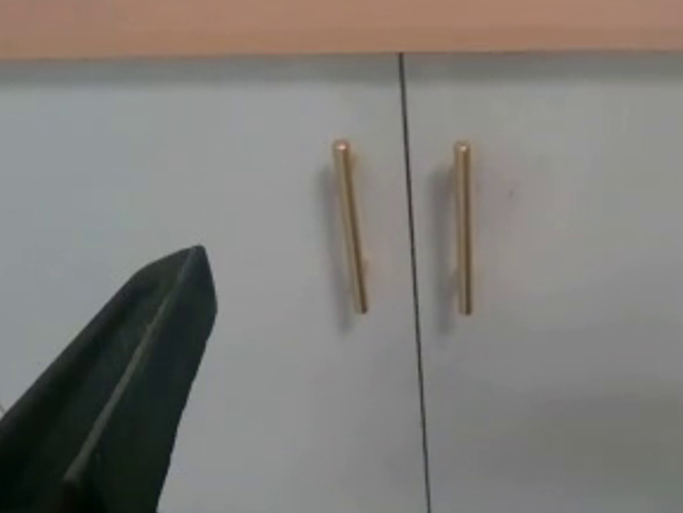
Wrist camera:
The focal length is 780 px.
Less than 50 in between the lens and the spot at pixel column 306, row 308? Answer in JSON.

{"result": true}

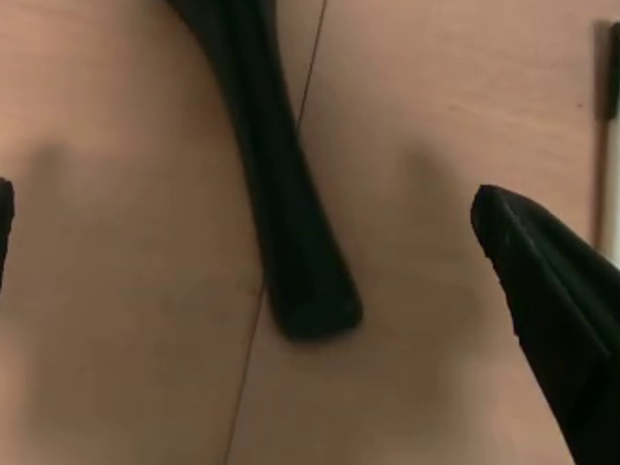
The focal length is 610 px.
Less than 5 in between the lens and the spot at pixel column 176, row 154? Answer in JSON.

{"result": false}

